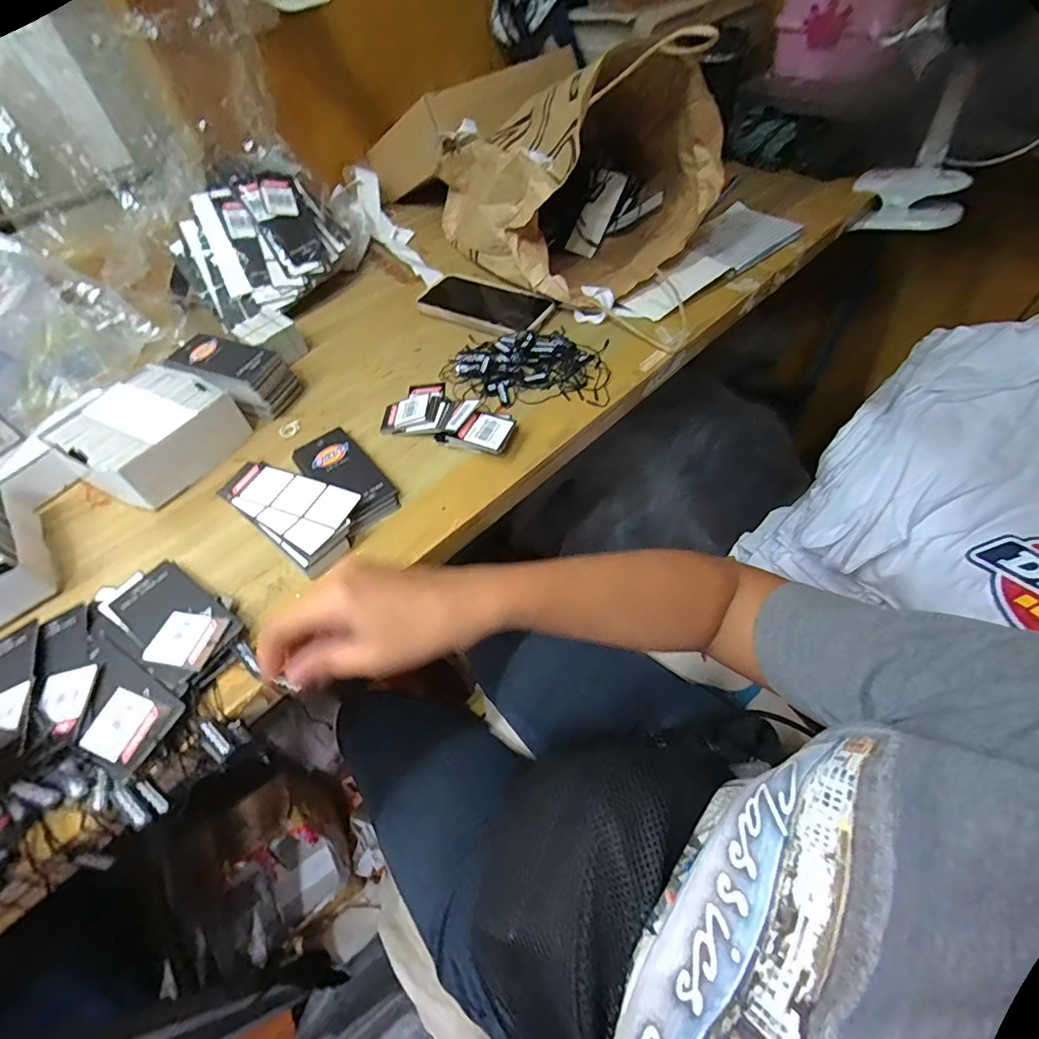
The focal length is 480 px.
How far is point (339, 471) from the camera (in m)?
0.41
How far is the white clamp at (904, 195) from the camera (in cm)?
65.9
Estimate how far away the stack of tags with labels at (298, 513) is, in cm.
39.8
